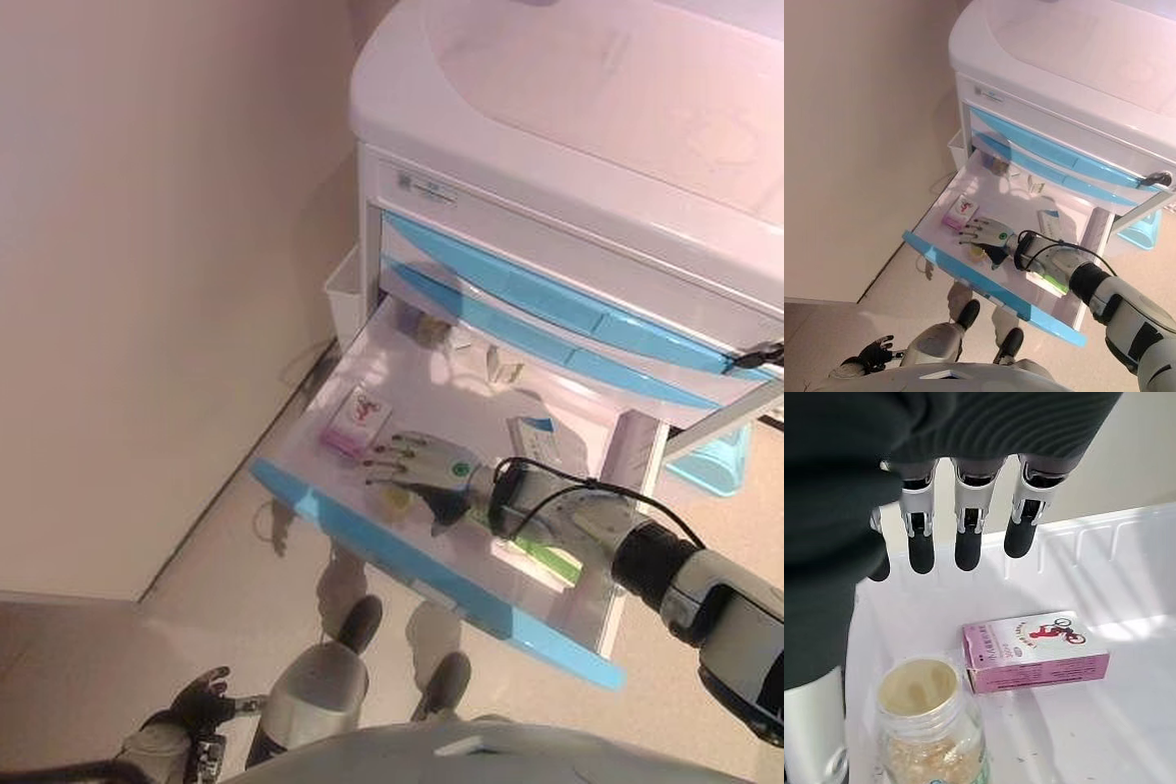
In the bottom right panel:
Operator: how big is the pink medicine box at (1032, 653) lengthwise
Tell me briefly.
Robot: Around 0.111 m long.
